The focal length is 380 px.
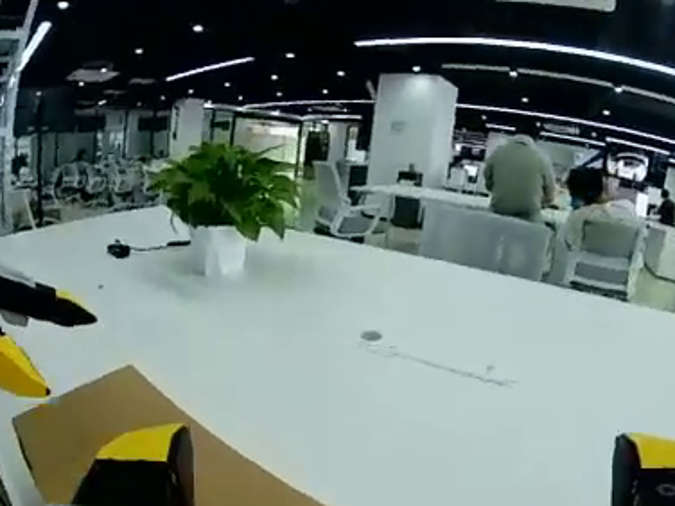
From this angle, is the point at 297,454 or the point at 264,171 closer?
the point at 297,454

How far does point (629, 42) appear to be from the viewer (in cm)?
248.9

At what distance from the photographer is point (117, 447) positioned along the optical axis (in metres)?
0.09

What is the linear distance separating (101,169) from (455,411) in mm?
6912

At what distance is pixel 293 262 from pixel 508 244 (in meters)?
0.76

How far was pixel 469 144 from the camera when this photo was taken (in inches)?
216.13

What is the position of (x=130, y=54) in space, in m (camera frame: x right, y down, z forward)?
(-3.159, -2.904, 4.428)

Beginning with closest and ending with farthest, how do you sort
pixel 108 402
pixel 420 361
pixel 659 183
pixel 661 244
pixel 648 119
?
pixel 108 402
pixel 420 361
pixel 659 183
pixel 661 244
pixel 648 119

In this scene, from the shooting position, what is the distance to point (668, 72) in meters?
2.50

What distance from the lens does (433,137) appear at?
5202 mm

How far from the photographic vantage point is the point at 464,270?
1.09 m

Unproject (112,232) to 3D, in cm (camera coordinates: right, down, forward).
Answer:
(-90.8, -9.0, 132.3)

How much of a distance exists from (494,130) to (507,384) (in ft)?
19.31

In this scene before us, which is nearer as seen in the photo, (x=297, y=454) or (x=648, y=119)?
(x=297, y=454)

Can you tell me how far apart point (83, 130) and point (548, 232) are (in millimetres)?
7259

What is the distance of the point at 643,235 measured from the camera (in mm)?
1725

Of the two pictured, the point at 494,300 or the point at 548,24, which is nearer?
the point at 494,300

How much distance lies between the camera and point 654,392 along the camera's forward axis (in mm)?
433

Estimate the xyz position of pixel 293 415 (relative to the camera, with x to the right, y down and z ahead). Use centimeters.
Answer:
(-5.8, 19.6, 43.1)

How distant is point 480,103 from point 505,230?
516.2cm

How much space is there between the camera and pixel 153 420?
269mm

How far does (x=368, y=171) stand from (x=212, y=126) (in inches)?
122.95

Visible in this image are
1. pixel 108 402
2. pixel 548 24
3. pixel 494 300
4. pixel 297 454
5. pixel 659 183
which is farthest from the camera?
pixel 548 24
